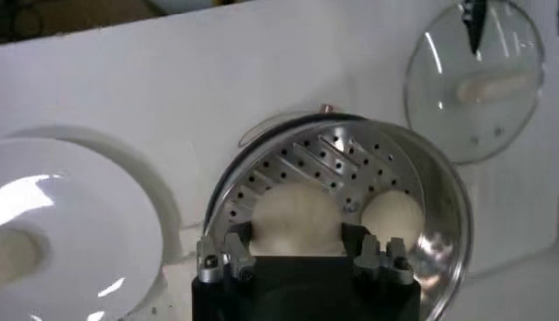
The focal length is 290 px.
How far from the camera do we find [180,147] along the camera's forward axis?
0.441 metres

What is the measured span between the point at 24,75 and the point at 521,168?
0.861 meters

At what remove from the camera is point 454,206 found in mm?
322

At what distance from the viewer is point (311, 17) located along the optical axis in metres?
0.438

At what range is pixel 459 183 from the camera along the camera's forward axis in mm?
294

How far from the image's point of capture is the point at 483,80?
0.493m

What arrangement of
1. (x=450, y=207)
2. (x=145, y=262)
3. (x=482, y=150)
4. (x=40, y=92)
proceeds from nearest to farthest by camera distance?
(x=450, y=207) → (x=40, y=92) → (x=145, y=262) → (x=482, y=150)

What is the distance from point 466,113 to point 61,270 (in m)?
0.734

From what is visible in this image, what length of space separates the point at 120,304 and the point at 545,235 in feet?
2.835

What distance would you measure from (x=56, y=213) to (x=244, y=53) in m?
0.368

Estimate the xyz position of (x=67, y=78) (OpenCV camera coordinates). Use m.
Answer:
(-0.297, -0.115, 0.392)

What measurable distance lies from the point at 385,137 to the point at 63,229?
0.483 meters

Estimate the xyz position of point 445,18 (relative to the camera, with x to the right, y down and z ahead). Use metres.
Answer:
(0.273, -0.241, 0.477)

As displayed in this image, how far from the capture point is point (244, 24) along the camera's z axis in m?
0.423

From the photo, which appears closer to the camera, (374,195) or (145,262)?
(374,195)

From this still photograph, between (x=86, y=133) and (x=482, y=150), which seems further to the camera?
(x=482, y=150)

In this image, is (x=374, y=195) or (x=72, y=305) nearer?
(x=374, y=195)

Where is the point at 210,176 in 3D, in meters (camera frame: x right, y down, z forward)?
(-0.115, 0.024, 0.457)

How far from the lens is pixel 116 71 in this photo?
402 mm

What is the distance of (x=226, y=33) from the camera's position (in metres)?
0.420

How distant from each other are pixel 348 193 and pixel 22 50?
46.4 centimetres

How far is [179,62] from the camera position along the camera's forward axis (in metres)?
0.416

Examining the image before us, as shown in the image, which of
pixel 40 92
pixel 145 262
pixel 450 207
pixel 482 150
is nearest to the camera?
pixel 450 207
